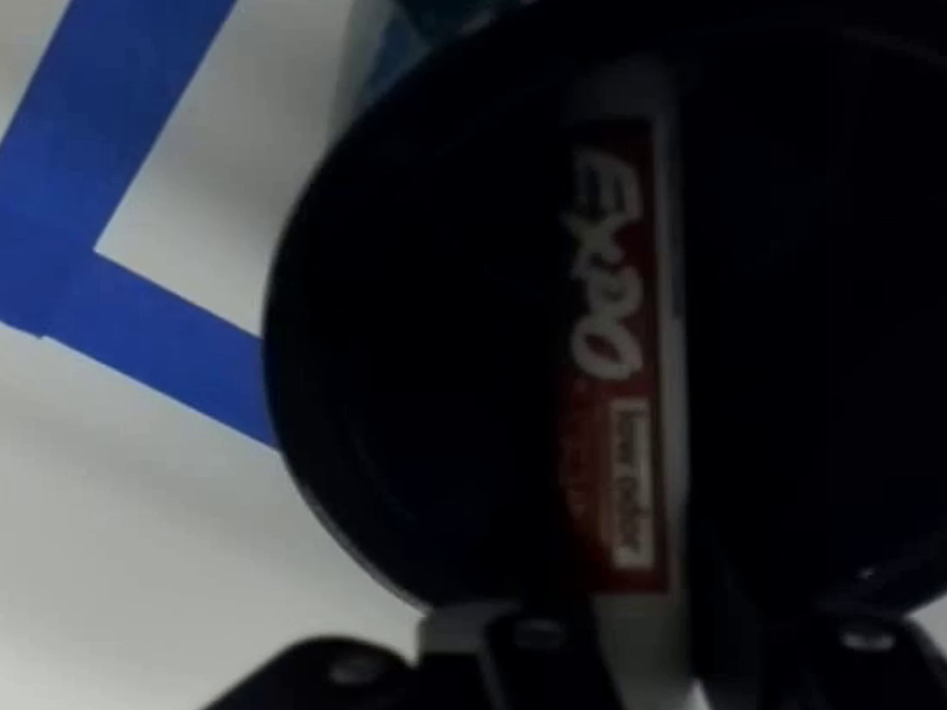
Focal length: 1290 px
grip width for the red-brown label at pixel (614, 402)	1.2 cm
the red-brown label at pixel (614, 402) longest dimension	6.1 cm
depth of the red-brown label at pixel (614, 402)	16.4 cm
